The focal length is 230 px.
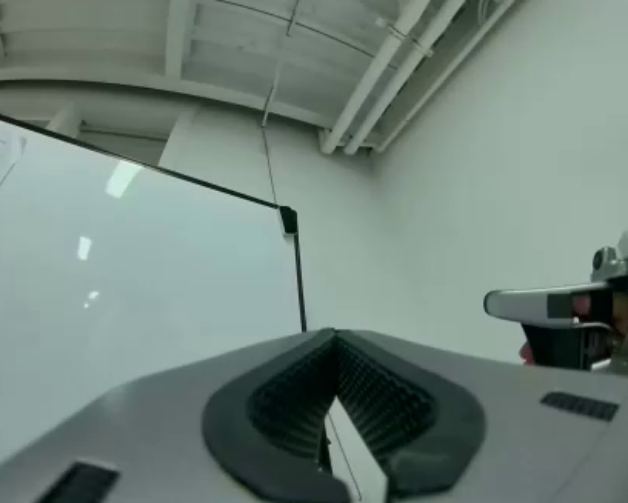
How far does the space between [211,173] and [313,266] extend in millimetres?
798

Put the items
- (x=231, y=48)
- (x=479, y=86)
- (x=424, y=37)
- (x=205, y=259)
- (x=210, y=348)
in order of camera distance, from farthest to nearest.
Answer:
(x=231, y=48) > (x=479, y=86) > (x=424, y=37) > (x=205, y=259) > (x=210, y=348)

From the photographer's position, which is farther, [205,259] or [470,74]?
[470,74]

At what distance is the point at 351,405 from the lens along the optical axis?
0.096 m

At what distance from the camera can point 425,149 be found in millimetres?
1426

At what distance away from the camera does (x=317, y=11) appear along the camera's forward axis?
1007mm

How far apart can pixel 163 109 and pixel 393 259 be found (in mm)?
1894

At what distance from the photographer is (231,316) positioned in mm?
640

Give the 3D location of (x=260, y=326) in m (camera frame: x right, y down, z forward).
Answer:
(-0.158, 0.226, 0.682)

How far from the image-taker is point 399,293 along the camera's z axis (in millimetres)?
1442

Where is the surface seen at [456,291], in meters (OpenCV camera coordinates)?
(0.826, 0.254, 1.221)

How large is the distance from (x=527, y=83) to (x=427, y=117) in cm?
72.4

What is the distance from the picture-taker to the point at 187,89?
124.5cm

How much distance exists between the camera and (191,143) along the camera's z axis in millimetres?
1278

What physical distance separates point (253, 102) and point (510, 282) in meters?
1.937

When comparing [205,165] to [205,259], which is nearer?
[205,259]

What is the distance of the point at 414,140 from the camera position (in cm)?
150.0

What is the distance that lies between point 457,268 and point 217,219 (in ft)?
4.172

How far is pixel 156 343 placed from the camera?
0.497m

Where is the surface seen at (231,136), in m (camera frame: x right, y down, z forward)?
(-0.576, -0.774, 1.430)

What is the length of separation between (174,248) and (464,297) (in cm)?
139.4

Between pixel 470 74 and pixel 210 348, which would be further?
pixel 470 74

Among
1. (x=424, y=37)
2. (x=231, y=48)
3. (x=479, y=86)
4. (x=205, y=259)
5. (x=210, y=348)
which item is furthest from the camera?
(x=231, y=48)
